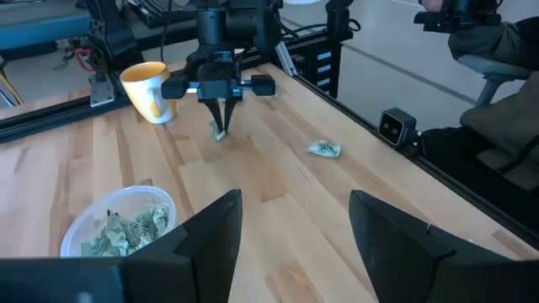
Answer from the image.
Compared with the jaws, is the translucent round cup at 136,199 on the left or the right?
left

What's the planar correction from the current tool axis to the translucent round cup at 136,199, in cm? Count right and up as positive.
[-16.2, -9.5]

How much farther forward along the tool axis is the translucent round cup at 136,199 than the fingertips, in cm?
17.0

